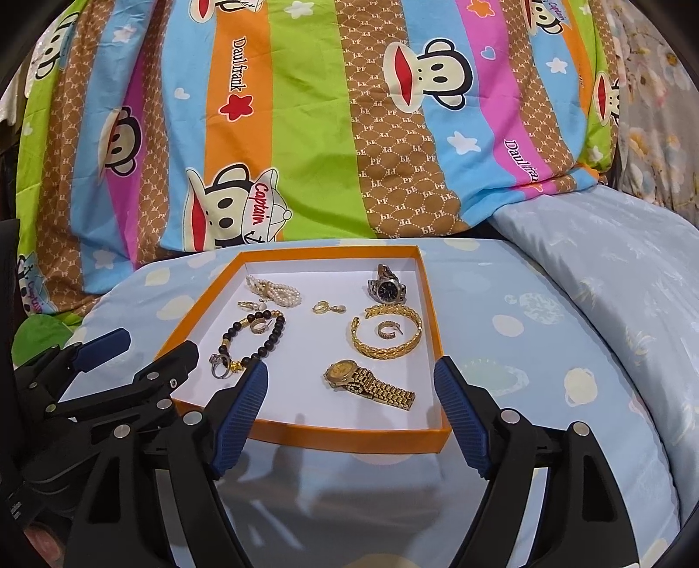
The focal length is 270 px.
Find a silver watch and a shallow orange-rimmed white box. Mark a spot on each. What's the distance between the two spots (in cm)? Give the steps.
Silver watch: pixel (387, 289), depth ≈ 24.6 cm
Shallow orange-rimmed white box: pixel (302, 413), depth ≈ 16.3 cm
Offset across the image ≈ 10.5 cm
Depth offset = 24.6 − 16.3 = 8.3 cm
Total distance = √(offset across the image² + depth offset²) = √(10.5² + 8.3²) = 13.4 cm
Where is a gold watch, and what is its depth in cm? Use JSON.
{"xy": [345, 375], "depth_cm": 17.4}
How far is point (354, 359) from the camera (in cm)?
19.9
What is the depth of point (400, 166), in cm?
41.6
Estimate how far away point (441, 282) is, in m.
0.272
